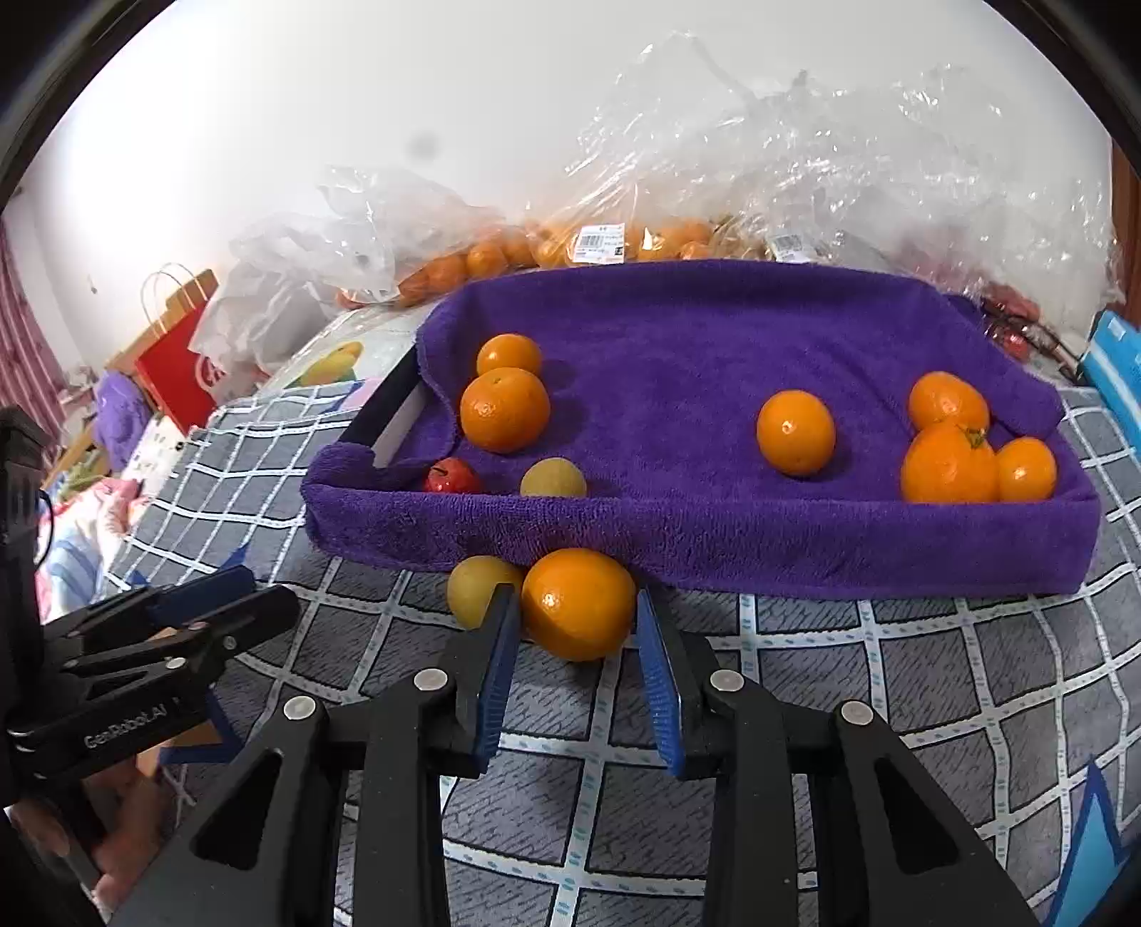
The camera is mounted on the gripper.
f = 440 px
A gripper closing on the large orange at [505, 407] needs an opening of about 4.0 cm.
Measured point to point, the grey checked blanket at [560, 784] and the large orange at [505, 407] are 14.1 cm apart.
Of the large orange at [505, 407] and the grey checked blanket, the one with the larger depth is the large orange.
